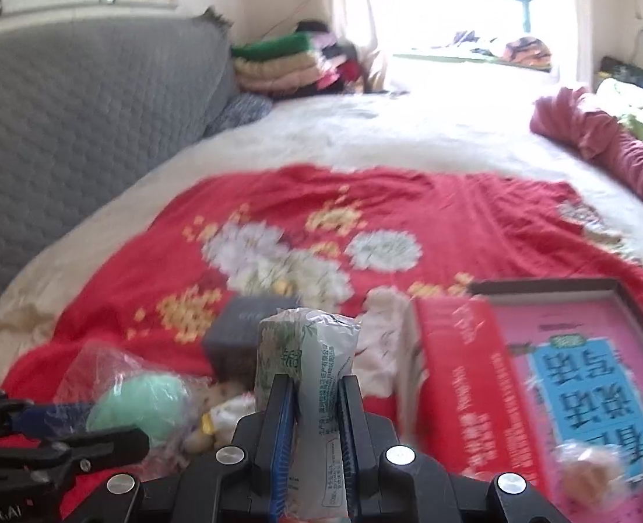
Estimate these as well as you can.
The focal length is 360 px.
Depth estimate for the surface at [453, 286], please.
16.4 in from the camera.
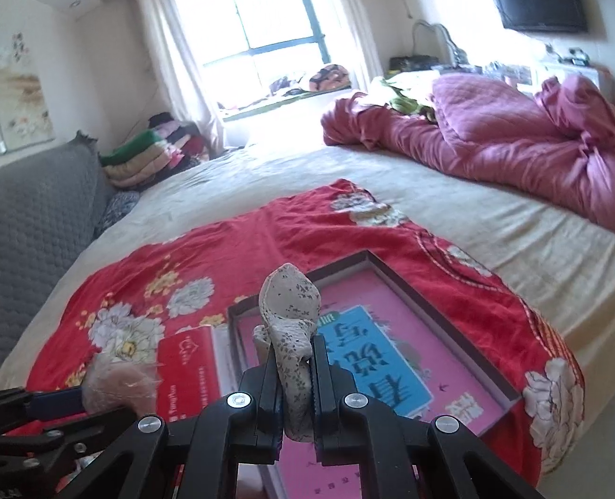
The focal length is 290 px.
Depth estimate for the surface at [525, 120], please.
22.5 in from the camera.
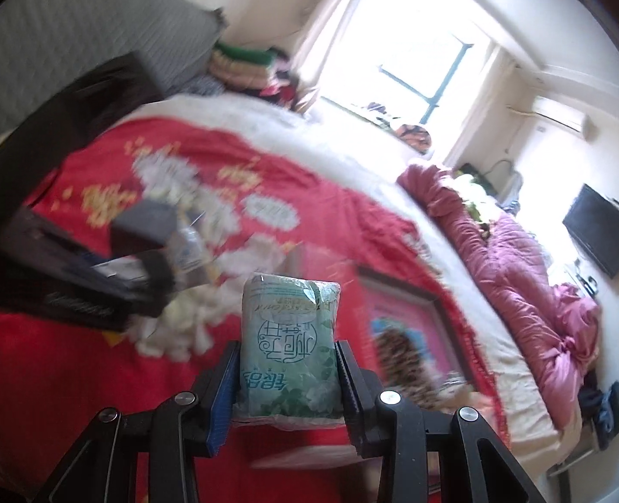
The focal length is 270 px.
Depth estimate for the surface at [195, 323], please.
8.9 in from the camera.
